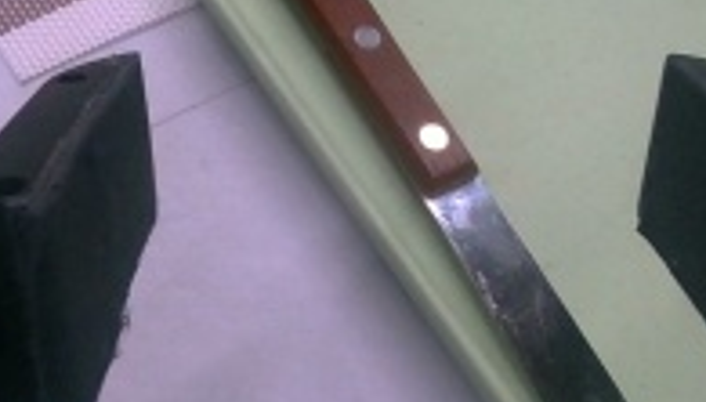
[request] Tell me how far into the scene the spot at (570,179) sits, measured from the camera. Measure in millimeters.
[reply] 170
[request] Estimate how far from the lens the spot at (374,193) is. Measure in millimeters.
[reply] 164
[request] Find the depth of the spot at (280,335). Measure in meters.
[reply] 0.150
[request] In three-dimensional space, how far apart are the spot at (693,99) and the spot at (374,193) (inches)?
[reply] 3.0
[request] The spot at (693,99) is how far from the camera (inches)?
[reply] 3.9
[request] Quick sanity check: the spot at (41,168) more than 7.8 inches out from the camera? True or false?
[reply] false
